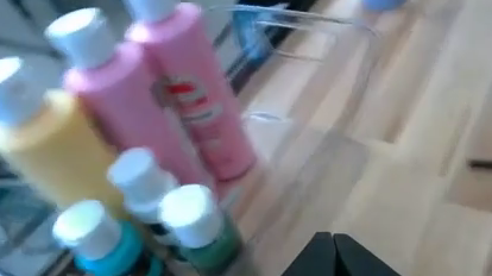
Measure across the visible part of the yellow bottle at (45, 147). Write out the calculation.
Actual span ≈ 4.9 cm
Edge pixels: (22, 176), (80, 105)
Apparent span = √((80 - 22)² + (176 - 105)²) = 92 px
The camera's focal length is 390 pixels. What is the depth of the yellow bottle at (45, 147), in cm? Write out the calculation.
Distance = focal length · actual span / apparent span = 390 · 4.9 / 92 = 20.8 cm
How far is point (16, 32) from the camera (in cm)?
300.7
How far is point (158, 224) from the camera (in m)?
0.248
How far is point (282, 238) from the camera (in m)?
0.298
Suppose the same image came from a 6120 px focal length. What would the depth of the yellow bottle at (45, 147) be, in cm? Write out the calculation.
Distance = focal length · actual span / apparent span = 6120 · 4.9 / 92 = 326.0 cm
